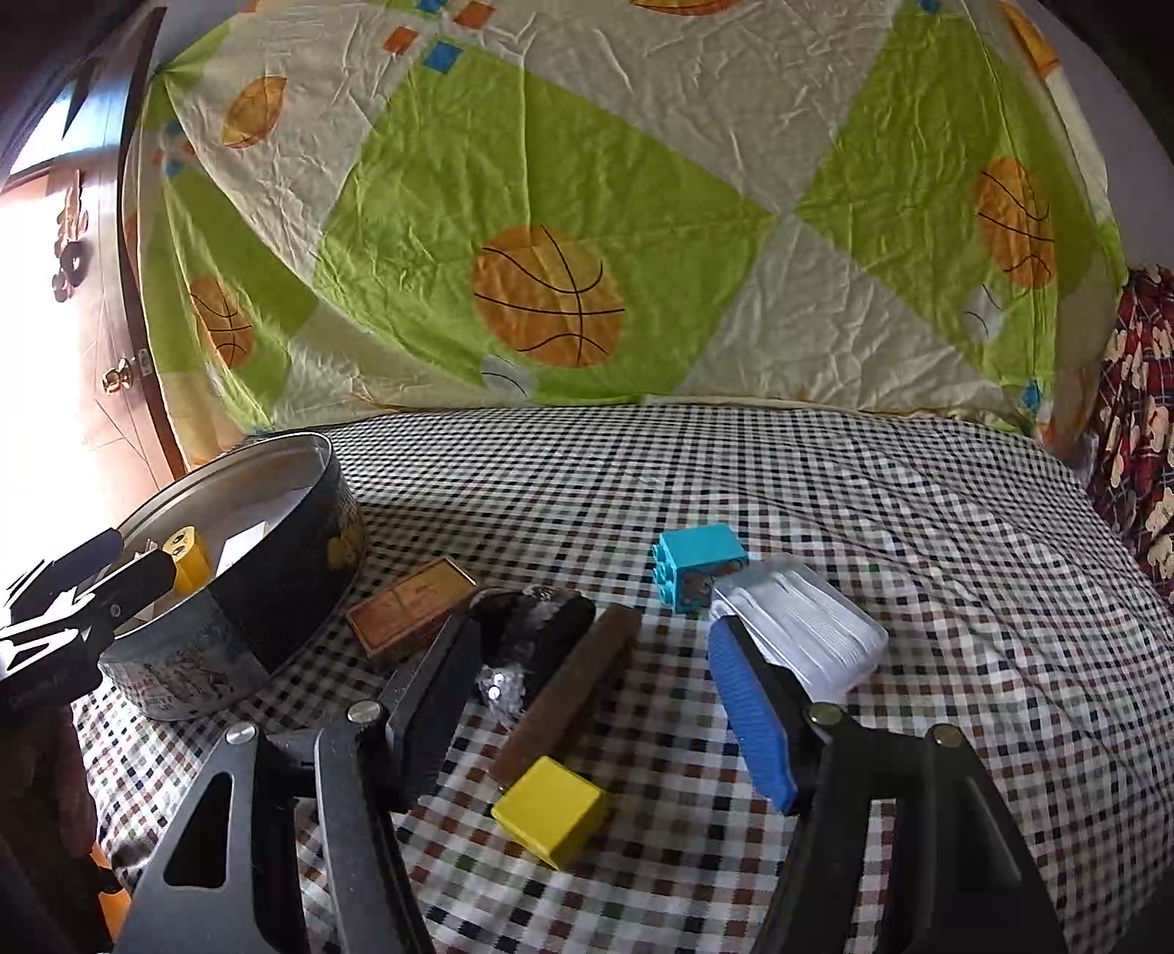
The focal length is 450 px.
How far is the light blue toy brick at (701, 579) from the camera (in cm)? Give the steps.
Actual span ≈ 4.2 cm
Edges: (694, 528), (706, 608)
Span in the image = sqrt((706 - 694)^2 + (608 - 528)^2) = 81 px
Distance = focal length * actual span / span in the image = 450 * 4.2 / 81 = 23.3 cm
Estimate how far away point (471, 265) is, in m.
0.405
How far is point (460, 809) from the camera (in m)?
0.138
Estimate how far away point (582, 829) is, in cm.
11.8
